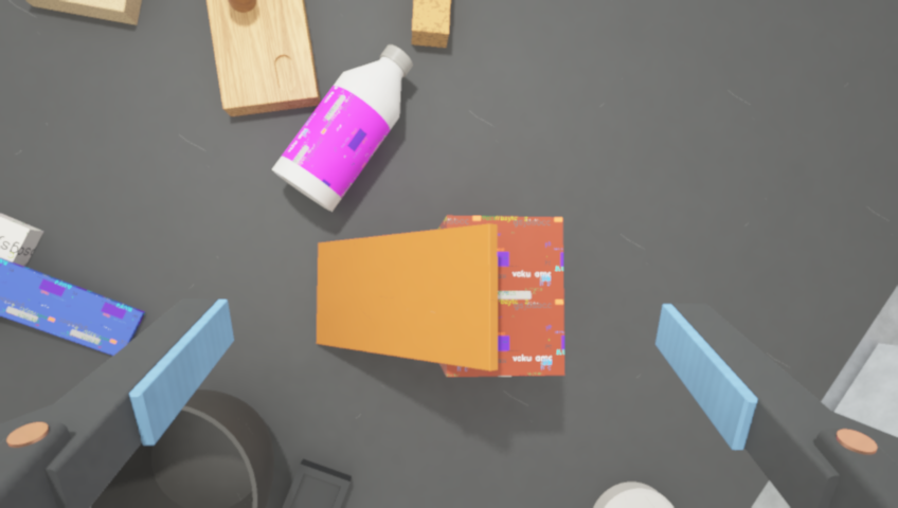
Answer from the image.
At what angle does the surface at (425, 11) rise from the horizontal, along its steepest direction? 0°
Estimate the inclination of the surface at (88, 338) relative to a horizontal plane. 9°
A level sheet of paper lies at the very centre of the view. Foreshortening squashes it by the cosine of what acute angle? 7°
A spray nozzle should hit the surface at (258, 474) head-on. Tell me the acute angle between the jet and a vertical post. 90°
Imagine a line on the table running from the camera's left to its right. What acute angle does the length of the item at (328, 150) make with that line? 56°
